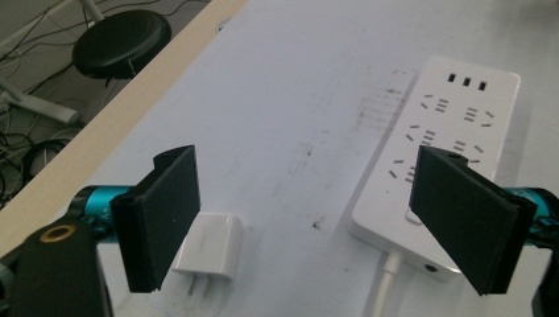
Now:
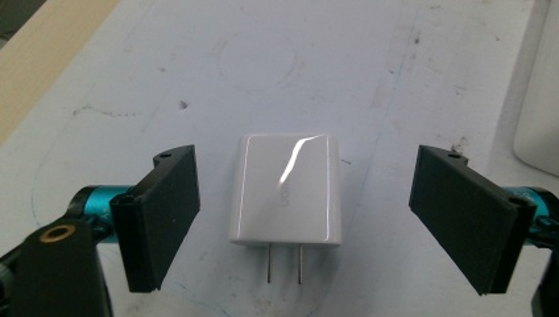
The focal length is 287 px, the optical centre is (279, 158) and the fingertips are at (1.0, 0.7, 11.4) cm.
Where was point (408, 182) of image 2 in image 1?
[284, 243]
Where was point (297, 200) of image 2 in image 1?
[207, 249]
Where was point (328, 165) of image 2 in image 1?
[228, 232]
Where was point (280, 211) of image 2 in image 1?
[197, 254]
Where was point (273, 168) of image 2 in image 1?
[199, 230]
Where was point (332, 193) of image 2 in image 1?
[227, 247]
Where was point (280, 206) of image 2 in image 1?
[198, 252]
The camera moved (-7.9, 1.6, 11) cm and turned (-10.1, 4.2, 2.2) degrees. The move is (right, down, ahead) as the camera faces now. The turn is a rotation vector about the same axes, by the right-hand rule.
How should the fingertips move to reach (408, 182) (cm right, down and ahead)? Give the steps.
Same point in image 1: (284, 243)
Lens distortion: small
Without the rotation = (284, 243) rotated by (10.1, -4.2, -2.2) degrees = (265, 190)
Parallax in x = 265 - 408 = -143 px
Pixels from centre = 265 - 279 = -14 px
Depth = (focal length * move right - pixels from centre * move ahead) / parallax = (287 * (-7.9) - (-14) * 11) / (-143) = (-2267.3 - (-154)) / (-143) = -2113.3 / (-143) = 14.8 cm
Right of the camera = (x - centre x) * depth / focal length = (408 - 279) * 14.8 / 287 = 6.7 cm
Down from the camera = (y - centre y) * depth / focal length = (182 - 158) * 14.8 / 287 = 1.2 cm
Offset = (right, down, depth) - fingertips = (6.7, 1.2, 14.8) - (1.0, 0.7, 11.4) = (5.7, 0.5, 3.4) cm
Would closing now pinch that exact spot? no
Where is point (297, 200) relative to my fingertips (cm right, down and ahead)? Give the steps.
Same point in image 1: (207, 249)
Lens distortion: small
Without the rotation = (207, 249) rotated by (10.1, -4.2, -2.2) degrees = (190, 200)
Parallax in x = 190 - 297 = -107 px
Pixels from centre = 190 - 279 = -89 px
Depth = (focal length * move right - pixels from centre * move ahead) / parallax = (287 * (-7.9) - (-89) * 11) / (-107) = (-2267.3 - (-979)) / (-107) = -1288.3 / (-107) = 12.0 cm
Right of the camera = (x - centre x) * depth / focal length = (297 - 279) * 12.0 / 287 = 0.8 cm
Down from the camera = (y - centre y) * depth / focal length = (200 - 158) * 12.0 / 287 = 1.8 cm
Offset = (right, down, depth) - fingertips = (0.8, 1.8, 12.0) - (1.0, 0.7, 11.4) = (-0.2, 1.1, 0.6) cm
Would closing now pinch that exact spot? maybe
